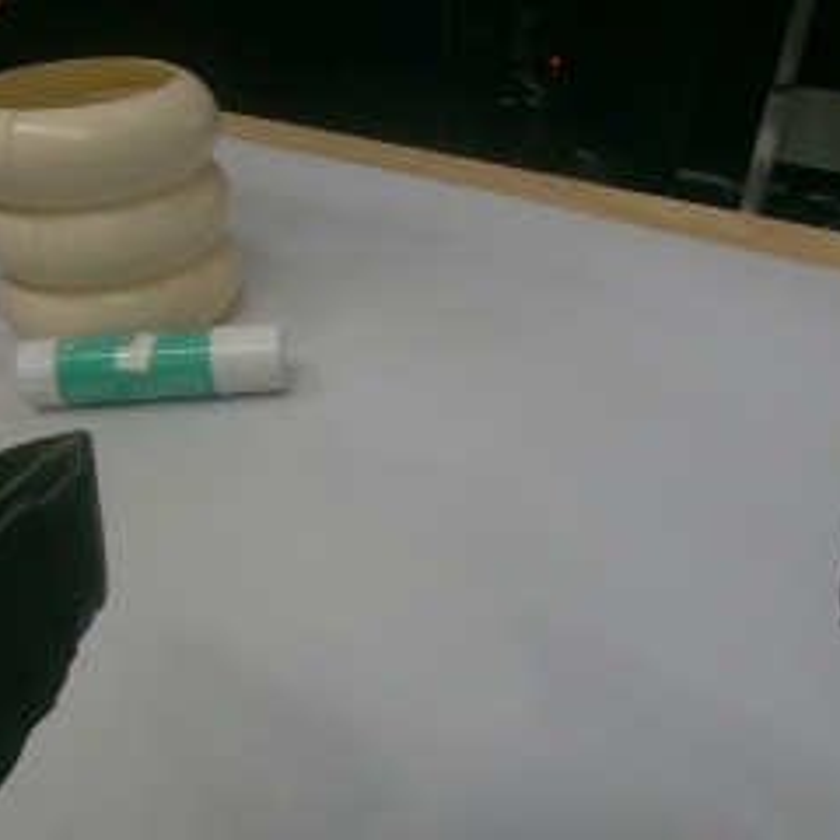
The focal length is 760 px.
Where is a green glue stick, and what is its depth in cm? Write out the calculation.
Location: (222, 358)
Endpoints: (15, 376), (281, 357)
Size in the image = sqrt((281 - 15)^2 + (376 - 357)^2) = 267 px
True size: about 9.6 cm
Depth = focal length * true size / size in the image = 760 * 9.6 / 267 = 27.3 cm
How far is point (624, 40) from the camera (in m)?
1.739
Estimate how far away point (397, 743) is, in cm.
17.9
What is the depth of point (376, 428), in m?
0.275
